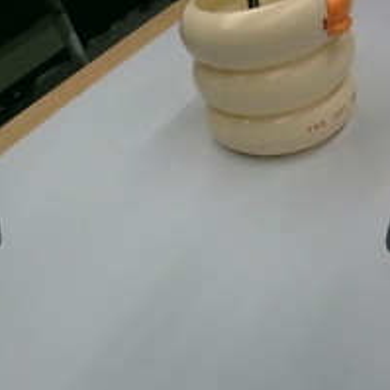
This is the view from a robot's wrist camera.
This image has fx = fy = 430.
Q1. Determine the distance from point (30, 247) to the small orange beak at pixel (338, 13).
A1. 236 millimeters

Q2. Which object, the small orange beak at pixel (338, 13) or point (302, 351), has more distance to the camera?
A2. the small orange beak at pixel (338, 13)

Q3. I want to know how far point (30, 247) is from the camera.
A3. 283 millimeters

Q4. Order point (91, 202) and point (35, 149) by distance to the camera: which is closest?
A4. point (91, 202)

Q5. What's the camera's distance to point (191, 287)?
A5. 227 millimeters

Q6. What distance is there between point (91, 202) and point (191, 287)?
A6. 113 millimeters

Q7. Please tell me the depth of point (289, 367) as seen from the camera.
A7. 186 millimeters

